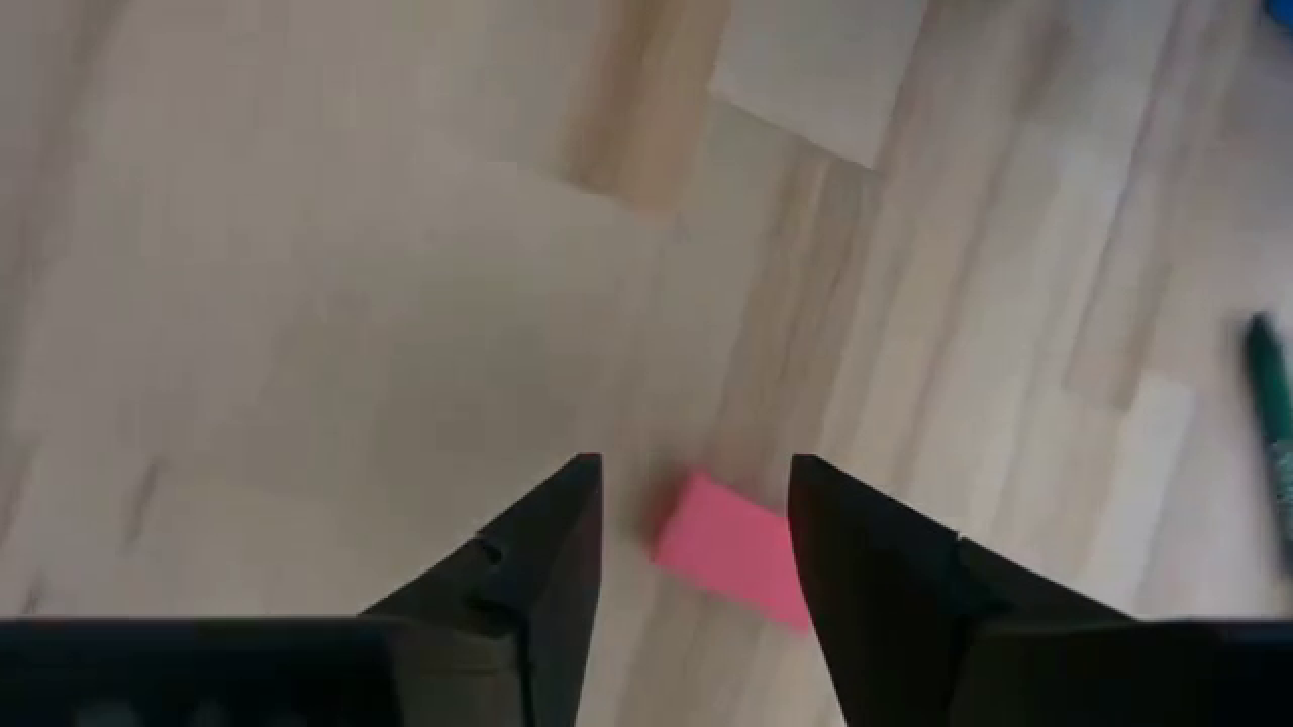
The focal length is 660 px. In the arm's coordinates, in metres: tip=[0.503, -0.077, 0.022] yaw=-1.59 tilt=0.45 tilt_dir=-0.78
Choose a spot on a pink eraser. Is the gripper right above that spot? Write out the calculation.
Pink eraser: pixel (724, 548)
Spot straight below the gripper: (661, 459)
Gap right in the picture ≈ 0.014 m
Gap up in the picture ≈ -0.020 m
Picture right, in the arm's axes = (cos(yaw), sin(yaw)) = (cos(-1.59), sin(-1.59)) = (-0.019, -1.000)
Picture up, in the arm's axes = (-sin(yaw), cos(yaw)) = (1.000, -0.019)
Move = gap right × picture right + gap up × picture up = 0.014 × (-0.019, -1.000) + (-0.020) × (1.000, -0.019) = (-0.020, -0.014) m
Goal = tip + move = (0.503, -0.077) + (-0.020, -0.014) = (0.483, -0.091) m
Length of the move = √((-0.020)² + (-0.014)²) = 0.024 m
Lined up (within 0.02 m)? 0.024 ≥ 0.02, so no
